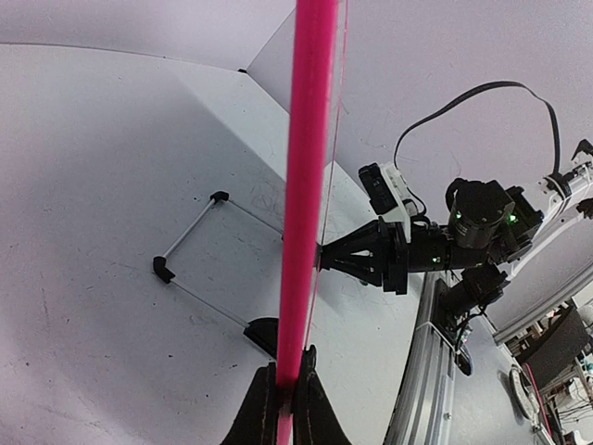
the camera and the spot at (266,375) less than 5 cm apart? no
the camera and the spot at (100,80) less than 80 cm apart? yes
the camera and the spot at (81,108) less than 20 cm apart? no
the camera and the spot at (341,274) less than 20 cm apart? no
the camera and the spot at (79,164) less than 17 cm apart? no
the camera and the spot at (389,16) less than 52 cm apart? no
